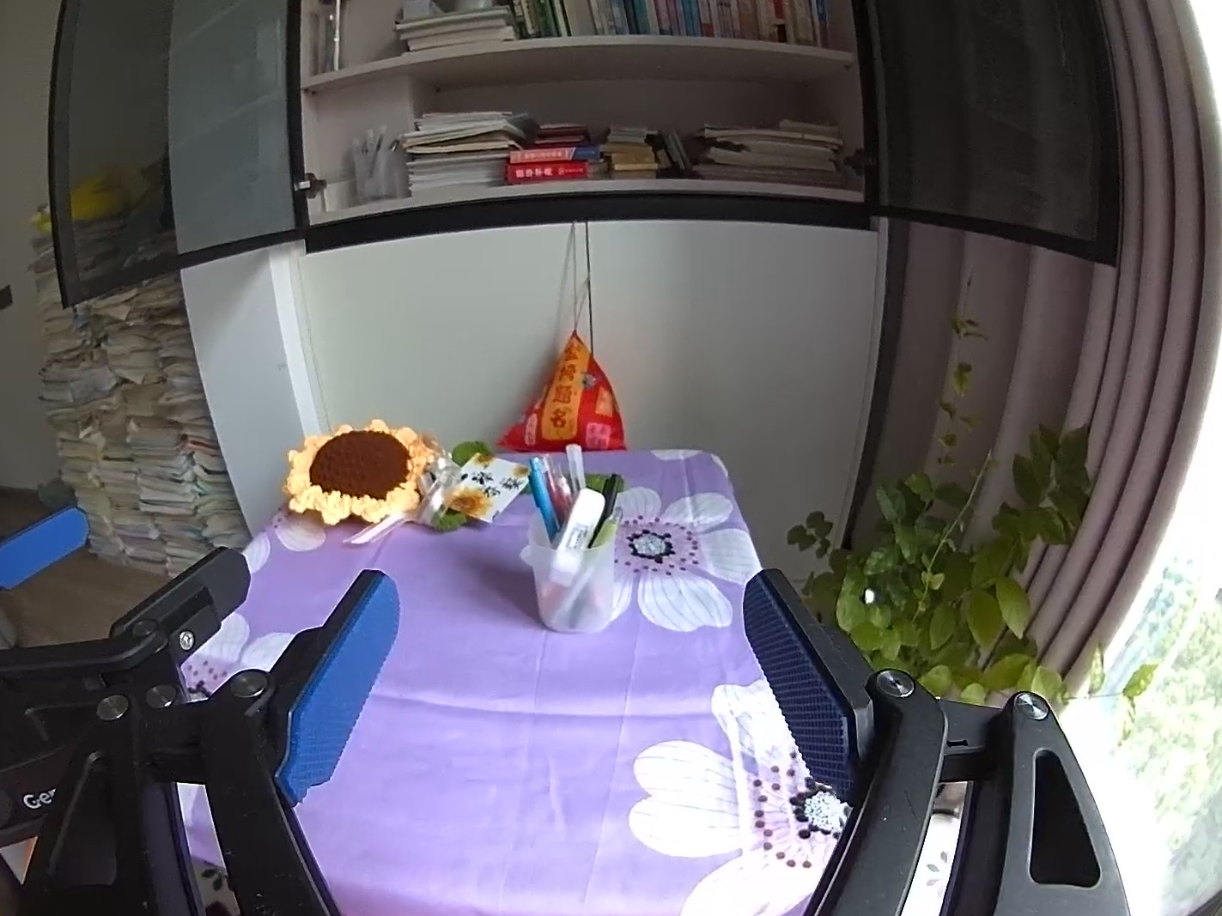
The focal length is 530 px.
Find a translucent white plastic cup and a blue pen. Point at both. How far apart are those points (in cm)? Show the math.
Translucent white plastic cup: pixel (575, 599), depth ≈ 41.6 cm
Blue pen: pixel (537, 476), depth ≈ 43.7 cm
Difference in the image plane ≈ 10.5 cm
Depth difference = 43.7 − 41.6 = 2.1 cm
Distance = √(difference in the image plane² + depth difference²) = √(10.5² + 2.1²) = 10.7 cm
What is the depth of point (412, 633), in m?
0.433
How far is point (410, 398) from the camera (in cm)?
93.4
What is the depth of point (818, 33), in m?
0.738
